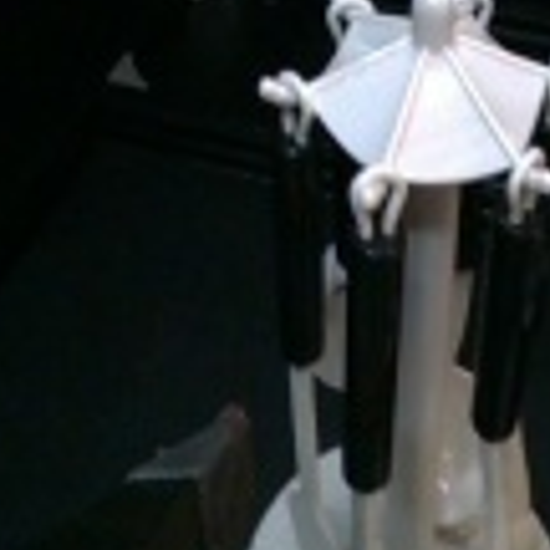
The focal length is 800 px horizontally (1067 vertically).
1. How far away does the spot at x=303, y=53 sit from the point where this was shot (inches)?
23.5in
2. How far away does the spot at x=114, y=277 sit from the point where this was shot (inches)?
18.5in
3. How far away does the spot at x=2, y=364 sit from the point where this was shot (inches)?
17.3in
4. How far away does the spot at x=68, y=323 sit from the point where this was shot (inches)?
17.8in
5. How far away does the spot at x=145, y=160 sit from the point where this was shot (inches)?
20.9in
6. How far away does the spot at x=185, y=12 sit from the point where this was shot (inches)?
25.0in
